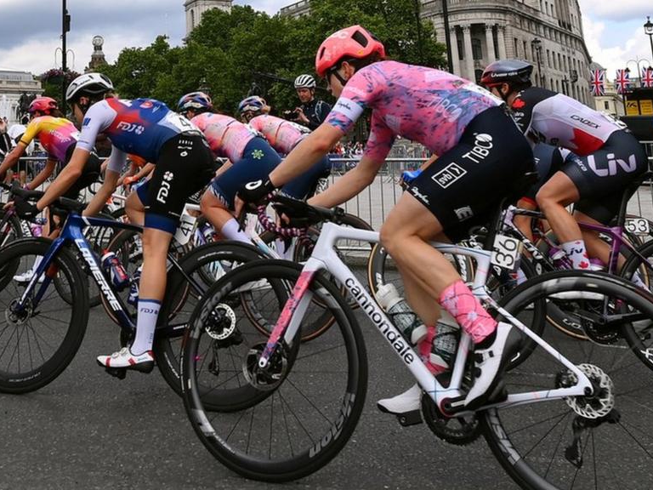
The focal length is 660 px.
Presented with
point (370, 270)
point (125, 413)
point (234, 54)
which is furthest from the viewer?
point (234, 54)

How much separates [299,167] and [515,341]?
108 cm

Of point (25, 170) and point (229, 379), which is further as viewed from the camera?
point (25, 170)

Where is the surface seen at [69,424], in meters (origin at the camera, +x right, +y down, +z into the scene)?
(-1.30, 0.91, 3.33)

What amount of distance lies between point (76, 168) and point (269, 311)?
1.76m

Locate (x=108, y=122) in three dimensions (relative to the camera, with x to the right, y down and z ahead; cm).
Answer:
(-134, -75, 404)

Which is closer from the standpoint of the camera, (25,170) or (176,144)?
(176,144)

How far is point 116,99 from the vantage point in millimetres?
4153

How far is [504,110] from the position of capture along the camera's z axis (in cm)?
280

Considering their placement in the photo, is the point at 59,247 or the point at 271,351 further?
the point at 59,247

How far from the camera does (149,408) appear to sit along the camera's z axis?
11.7ft

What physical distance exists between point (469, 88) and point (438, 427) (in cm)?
138

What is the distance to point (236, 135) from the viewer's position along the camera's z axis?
593 centimetres

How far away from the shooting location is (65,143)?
693 cm

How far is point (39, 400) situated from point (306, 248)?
2466 mm

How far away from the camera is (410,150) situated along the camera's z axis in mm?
24216

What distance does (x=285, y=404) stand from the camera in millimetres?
3222

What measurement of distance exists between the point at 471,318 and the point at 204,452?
4.45 feet

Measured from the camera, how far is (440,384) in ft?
8.29

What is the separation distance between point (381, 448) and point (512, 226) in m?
2.50

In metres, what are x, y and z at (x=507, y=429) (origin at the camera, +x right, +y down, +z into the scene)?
(0.66, 0.68, 2.46)

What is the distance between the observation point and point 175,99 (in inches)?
3012

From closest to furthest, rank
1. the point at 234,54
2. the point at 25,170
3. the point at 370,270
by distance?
1. the point at 370,270
2. the point at 25,170
3. the point at 234,54
